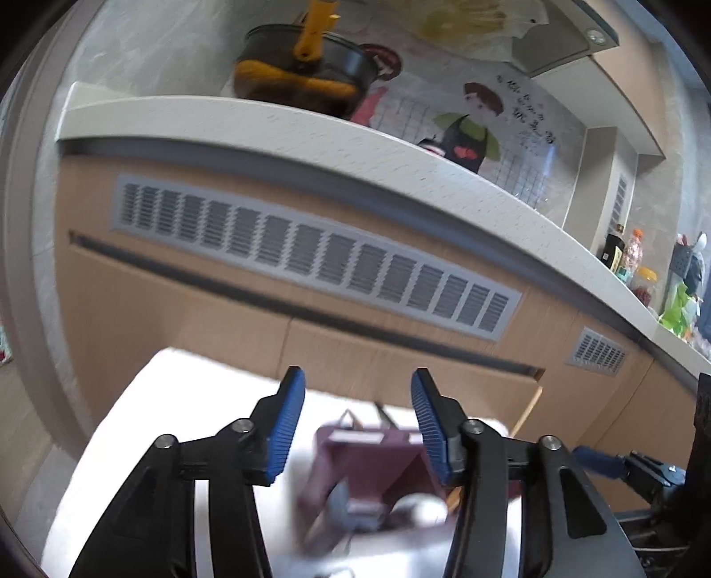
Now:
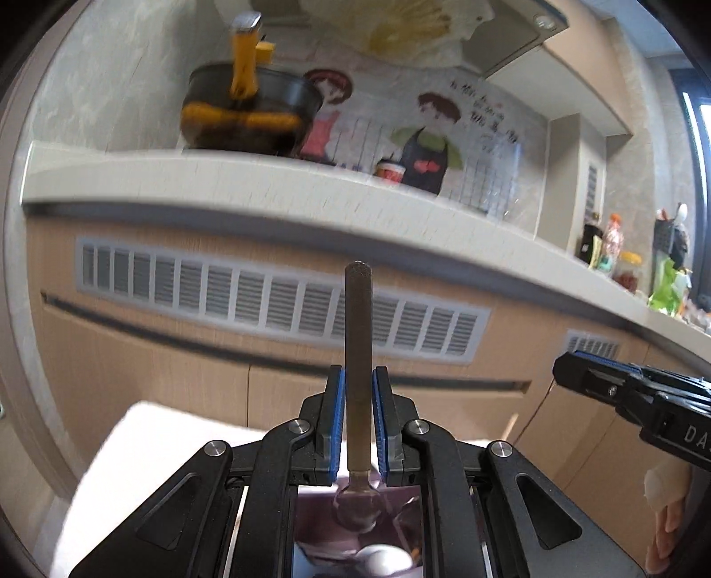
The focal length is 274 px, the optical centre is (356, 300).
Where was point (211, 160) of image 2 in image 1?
[286, 112]
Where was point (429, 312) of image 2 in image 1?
[469, 287]
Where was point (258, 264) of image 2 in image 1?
[317, 218]
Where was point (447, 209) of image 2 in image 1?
[501, 192]
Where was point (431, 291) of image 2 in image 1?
[473, 268]
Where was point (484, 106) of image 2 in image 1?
[527, 104]
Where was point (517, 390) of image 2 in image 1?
[532, 376]
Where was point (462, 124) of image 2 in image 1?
[504, 118]
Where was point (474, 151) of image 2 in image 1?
[512, 145]
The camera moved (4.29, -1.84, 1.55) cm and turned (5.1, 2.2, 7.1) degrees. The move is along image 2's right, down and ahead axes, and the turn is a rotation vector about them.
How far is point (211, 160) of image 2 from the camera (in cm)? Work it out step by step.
In image 1: (286, 112)
Lens distortion: too large to triangulate
Depth by eye ≈ 21.4 cm
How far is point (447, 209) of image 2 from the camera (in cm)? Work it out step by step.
In image 1: (501, 192)
Lens distortion: too large to triangulate
Depth by eye ≈ 26.1 cm
